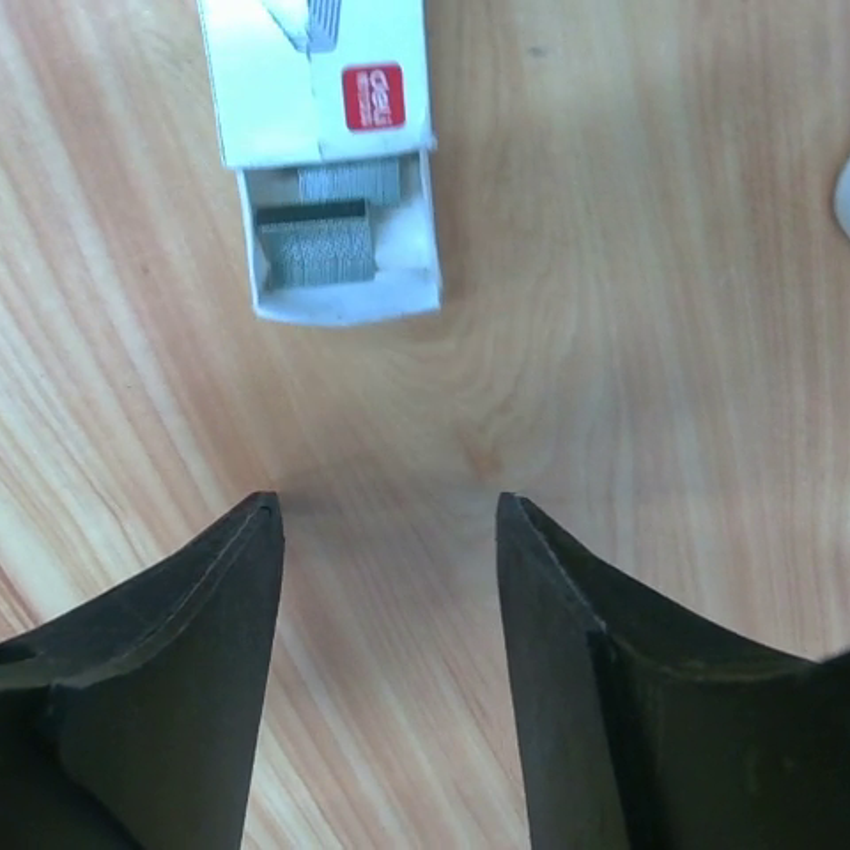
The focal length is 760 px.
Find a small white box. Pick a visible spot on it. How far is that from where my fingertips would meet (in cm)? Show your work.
Where the fingertips would meet: pixel (358, 513), depth ≈ 14.9 cm
Small white box: pixel (316, 61), depth ≈ 10.4 cm
Forward = object depth - fingertip depth = 10.4 - 14.9 = -4.5 cm
Right of the fingertips ≈ -0.4 cm
Down from the fingertips ≈ -6.7 cm
Distance = √(forward² + right² + down²) = √((-4.5)² + (-0.4)² + (-6.7)²) = 8.1 cm
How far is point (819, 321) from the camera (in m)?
0.141
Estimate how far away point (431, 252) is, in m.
0.118
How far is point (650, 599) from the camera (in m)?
0.091
